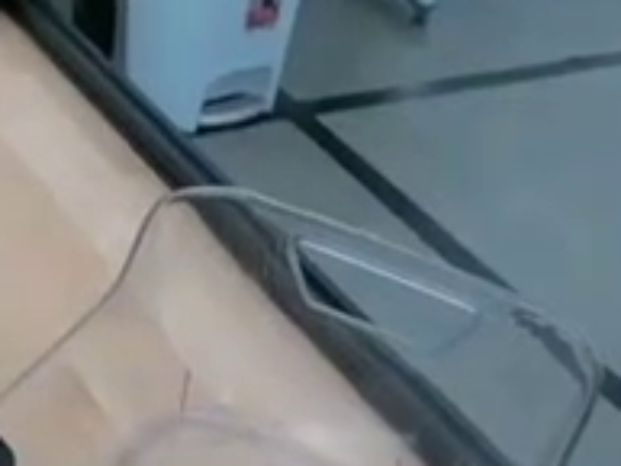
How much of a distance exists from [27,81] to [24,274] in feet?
0.646

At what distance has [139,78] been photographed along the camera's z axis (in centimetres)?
225.5

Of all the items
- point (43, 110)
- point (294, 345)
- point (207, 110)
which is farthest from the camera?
point (207, 110)

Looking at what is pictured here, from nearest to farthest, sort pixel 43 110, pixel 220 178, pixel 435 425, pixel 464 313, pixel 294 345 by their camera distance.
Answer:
pixel 464 313
pixel 435 425
pixel 294 345
pixel 220 178
pixel 43 110

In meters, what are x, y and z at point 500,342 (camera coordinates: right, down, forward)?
(0.070, 0.041, 0.387)

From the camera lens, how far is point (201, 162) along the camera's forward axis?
1.896 feet

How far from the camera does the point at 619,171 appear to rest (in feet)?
8.155

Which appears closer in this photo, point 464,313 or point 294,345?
point 464,313

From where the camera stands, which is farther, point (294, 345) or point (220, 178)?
point (220, 178)

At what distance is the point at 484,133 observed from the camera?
99.52 inches

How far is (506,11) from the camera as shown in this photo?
318.3 cm

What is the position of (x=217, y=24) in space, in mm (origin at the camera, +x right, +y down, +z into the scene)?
(-194, -427, 2156)

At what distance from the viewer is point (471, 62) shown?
2.839 m

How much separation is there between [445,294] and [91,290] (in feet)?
0.630

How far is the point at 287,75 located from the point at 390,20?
0.521 m

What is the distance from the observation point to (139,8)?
2.165 m

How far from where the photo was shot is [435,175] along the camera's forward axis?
7.606 ft

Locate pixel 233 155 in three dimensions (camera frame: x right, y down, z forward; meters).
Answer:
(-0.168, -0.163, 2.241)

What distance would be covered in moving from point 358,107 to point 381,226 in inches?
19.78

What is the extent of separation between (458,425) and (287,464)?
73 millimetres

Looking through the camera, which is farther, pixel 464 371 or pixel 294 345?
pixel 294 345

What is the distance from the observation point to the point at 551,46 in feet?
9.890

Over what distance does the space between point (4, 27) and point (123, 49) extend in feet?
5.216
